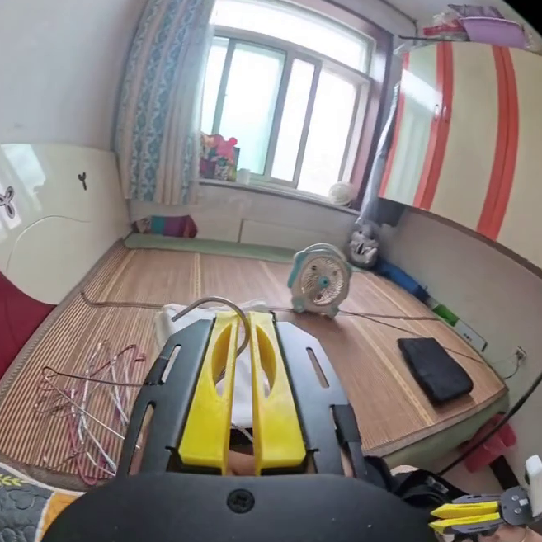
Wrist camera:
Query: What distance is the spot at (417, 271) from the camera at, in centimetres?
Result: 227.6
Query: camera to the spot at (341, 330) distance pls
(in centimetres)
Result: 119.6
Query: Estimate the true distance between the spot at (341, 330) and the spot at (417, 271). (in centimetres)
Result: 165.5
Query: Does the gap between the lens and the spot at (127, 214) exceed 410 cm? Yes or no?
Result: no
